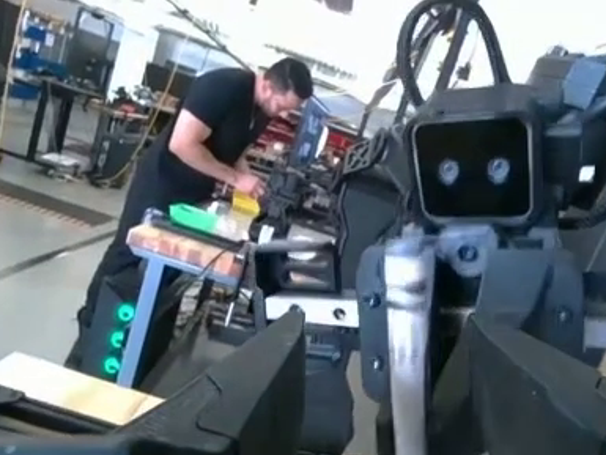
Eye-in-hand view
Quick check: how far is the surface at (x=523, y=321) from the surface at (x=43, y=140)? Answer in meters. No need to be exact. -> 6.2
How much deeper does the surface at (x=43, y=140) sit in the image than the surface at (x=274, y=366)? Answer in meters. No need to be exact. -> 5.6
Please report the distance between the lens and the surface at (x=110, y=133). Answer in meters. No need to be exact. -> 5.6
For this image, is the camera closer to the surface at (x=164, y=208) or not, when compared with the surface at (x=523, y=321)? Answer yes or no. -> no
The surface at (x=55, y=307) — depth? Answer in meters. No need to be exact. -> 2.9
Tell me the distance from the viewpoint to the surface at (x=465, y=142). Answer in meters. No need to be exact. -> 0.2
